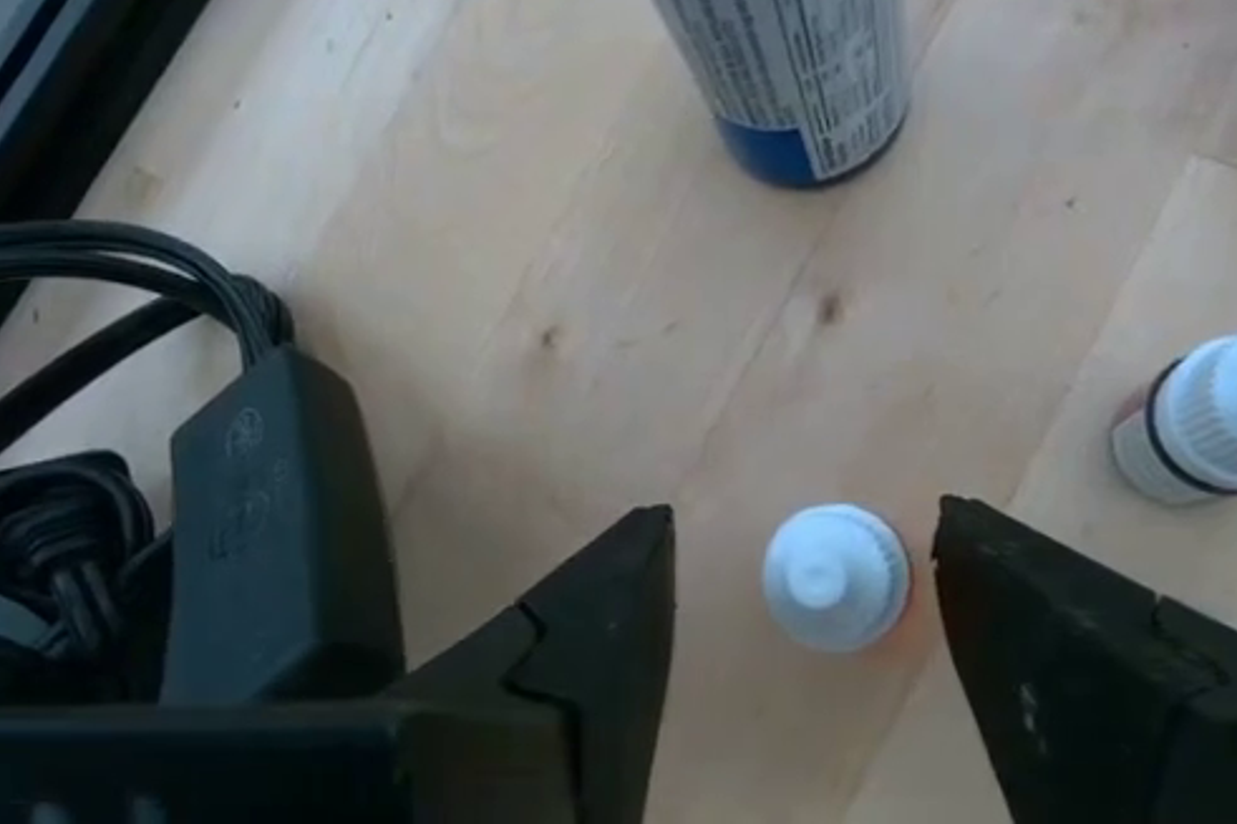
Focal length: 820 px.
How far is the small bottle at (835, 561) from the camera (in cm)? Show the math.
Actual size ≈ 1.7 cm
Opposite edges: (835, 505), (835, 653)
Apparent size = 653 − 505 = 148 px
Depth = focal length × actual size ÷ apparent size = 820 × 1.7 ÷ 148 = 9.4 cm
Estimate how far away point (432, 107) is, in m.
0.17
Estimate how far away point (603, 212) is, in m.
0.15
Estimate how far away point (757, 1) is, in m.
0.09
